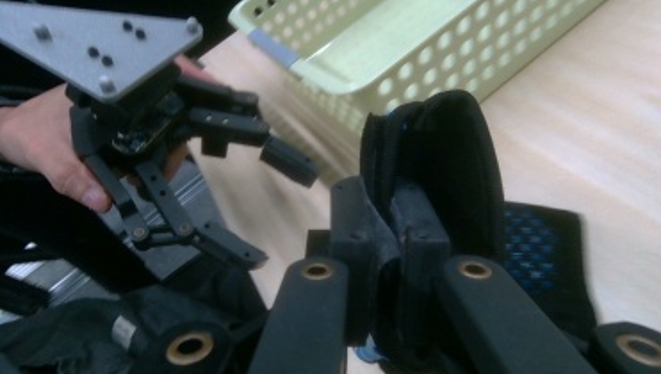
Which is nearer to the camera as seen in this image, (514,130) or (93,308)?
(514,130)

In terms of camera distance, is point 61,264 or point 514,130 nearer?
point 514,130

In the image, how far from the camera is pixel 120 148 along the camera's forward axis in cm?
21.0

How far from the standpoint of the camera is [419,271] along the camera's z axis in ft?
0.234

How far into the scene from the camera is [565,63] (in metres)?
0.266

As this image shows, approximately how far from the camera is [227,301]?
0.402 metres

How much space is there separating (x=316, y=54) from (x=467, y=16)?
211 mm

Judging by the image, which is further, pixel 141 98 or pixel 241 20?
pixel 241 20

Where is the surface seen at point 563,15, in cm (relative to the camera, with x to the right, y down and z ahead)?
(16.4, -12.1, 26.6)

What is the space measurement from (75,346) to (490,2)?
44.5cm

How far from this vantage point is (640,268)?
7.04 inches

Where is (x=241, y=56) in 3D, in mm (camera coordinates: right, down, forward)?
(-109, -160, 472)

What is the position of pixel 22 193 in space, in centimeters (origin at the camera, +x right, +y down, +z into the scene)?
(-33.7, 0.7, 42.5)

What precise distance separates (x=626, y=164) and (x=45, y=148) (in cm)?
32.3

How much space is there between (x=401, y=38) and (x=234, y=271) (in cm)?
29.4

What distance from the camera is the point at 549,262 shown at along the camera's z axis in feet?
0.615

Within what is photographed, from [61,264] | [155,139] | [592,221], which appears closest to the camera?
[592,221]

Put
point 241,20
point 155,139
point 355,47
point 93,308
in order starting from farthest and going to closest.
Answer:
point 93,308 > point 355,47 > point 241,20 > point 155,139

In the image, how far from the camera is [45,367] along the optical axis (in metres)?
0.347

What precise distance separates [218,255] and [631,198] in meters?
0.223

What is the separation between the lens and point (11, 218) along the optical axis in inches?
17.05

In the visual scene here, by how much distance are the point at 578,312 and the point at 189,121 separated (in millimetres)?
228

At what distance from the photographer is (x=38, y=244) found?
474mm
